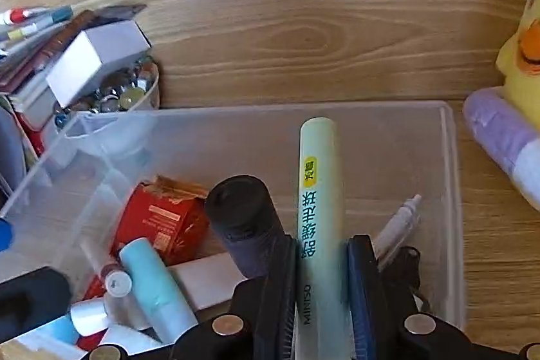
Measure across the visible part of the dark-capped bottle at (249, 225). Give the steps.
Real size ≈ 2.5 cm
Opposite edges: (217, 238), (277, 214)
Size in the image = √((277 - 217)² + (238 - 214)²) = 65 px
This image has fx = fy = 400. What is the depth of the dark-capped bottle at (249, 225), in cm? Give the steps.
Depth = focal length × real size / size in the image = 400 × 2.5 / 65 = 15.4 cm
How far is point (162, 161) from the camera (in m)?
0.271
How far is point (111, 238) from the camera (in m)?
0.267
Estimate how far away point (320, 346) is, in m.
0.100
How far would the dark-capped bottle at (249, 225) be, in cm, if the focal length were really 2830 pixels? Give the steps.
Depth = focal length × real size / size in the image = 2830 × 2.5 / 65 = 108.8 cm
